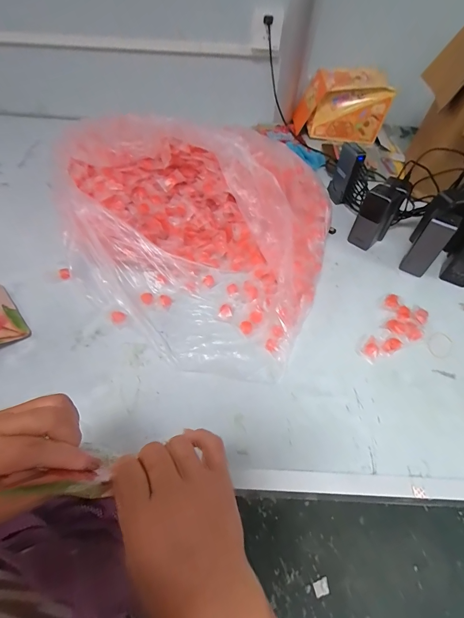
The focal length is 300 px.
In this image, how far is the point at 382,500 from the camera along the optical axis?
38.2cm

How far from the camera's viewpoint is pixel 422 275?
2.052 feet

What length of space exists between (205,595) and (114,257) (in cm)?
52.1

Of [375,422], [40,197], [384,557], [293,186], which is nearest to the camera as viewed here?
[375,422]

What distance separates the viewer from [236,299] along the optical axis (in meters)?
0.556

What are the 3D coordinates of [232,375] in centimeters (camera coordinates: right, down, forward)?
(0.0, 10.6, 47.1)

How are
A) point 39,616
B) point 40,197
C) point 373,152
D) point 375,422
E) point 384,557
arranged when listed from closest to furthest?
point 39,616
point 375,422
point 40,197
point 384,557
point 373,152

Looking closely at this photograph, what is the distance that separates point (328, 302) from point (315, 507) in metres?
0.694

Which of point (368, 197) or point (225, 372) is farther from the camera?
point (368, 197)

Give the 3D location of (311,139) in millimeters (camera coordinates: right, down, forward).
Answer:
(264, -562, 988)

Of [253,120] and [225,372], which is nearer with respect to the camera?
[225,372]

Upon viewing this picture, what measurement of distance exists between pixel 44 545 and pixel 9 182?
0.805 metres

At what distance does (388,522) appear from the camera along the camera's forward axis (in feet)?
2.977

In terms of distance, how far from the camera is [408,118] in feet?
3.734

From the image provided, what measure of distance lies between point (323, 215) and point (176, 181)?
0.310 metres

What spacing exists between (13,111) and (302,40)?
929 millimetres

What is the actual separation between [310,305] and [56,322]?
446 mm

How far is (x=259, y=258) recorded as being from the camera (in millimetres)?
596

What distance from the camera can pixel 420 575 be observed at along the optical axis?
80.3cm

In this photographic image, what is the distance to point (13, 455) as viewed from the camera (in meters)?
0.195

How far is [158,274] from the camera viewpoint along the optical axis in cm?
57.3

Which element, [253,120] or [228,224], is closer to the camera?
[228,224]

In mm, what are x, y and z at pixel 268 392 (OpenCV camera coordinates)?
(56, 128, 459)
